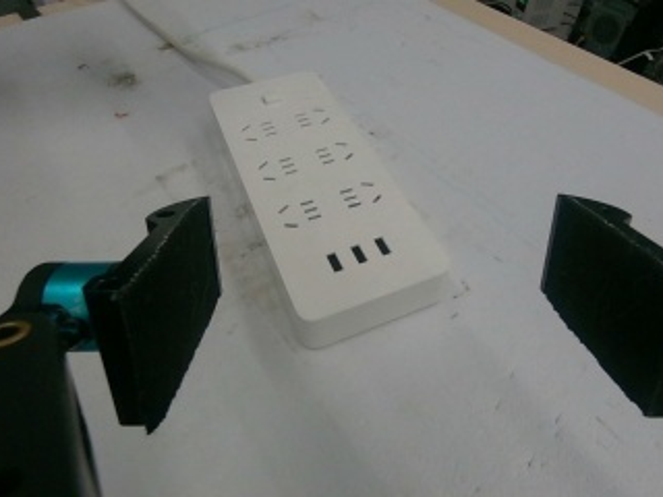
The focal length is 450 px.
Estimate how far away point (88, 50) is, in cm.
43.5
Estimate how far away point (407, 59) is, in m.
0.428
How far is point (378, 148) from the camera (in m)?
0.343
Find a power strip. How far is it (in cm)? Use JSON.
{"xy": [359, 259], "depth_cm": 23.8}
